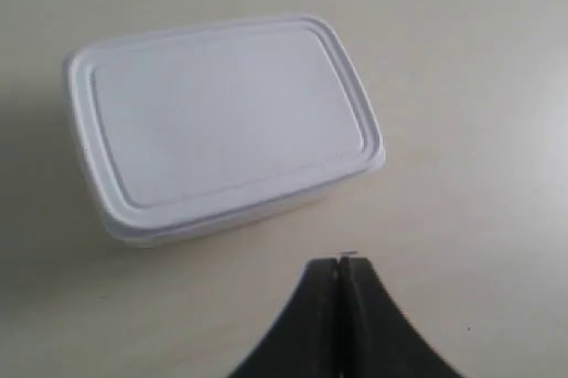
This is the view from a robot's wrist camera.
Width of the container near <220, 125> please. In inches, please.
Just about 7.4 in.
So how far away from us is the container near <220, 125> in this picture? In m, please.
The depth is 0.341 m.
